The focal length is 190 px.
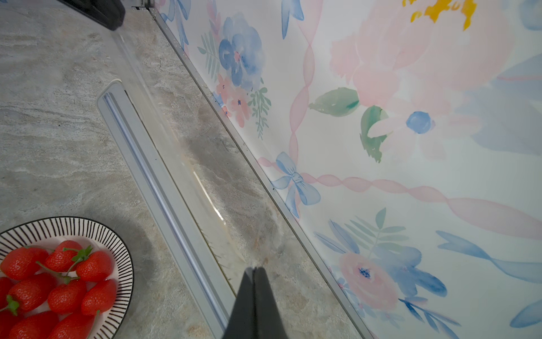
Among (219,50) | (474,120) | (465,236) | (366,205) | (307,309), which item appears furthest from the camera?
(219,50)

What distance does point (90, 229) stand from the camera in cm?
30.1

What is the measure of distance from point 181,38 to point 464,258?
0.786 meters

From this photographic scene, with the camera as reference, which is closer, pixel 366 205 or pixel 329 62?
pixel 329 62

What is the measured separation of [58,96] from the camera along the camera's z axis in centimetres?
37.6

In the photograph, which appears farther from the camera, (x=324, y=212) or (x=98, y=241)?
(x=324, y=212)

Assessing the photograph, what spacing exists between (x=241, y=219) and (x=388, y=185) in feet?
0.990

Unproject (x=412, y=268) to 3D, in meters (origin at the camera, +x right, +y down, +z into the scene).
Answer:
(0.288, 0.174, 0.357)

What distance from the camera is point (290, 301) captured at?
42.5 cm

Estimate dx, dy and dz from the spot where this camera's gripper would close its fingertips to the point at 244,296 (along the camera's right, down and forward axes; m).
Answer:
(-0.007, -0.005, -0.022)

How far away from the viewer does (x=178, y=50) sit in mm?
565

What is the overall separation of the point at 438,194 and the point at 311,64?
27.8cm

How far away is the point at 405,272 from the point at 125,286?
49.7 cm

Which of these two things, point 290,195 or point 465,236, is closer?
point 465,236

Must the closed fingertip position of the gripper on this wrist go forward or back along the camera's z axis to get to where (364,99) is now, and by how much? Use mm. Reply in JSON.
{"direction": "forward", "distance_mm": 207}

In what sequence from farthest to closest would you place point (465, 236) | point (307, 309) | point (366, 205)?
point (307, 309) → point (366, 205) → point (465, 236)

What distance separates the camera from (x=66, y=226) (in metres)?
0.290

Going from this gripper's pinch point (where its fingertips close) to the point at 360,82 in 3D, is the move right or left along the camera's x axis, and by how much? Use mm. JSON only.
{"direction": "right", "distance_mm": 158}

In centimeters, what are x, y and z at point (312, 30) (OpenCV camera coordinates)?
(8.8, -21.5, 31.4)

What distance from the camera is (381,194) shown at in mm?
342

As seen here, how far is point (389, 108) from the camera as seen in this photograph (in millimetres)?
284

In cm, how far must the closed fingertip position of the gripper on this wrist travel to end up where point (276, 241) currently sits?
38.8

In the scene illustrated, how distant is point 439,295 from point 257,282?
449mm

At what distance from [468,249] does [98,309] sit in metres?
0.544

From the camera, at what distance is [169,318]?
0.325 meters

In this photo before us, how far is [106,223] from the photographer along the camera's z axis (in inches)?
13.20

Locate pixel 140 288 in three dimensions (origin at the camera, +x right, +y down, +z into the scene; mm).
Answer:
(-202, 188, 322)
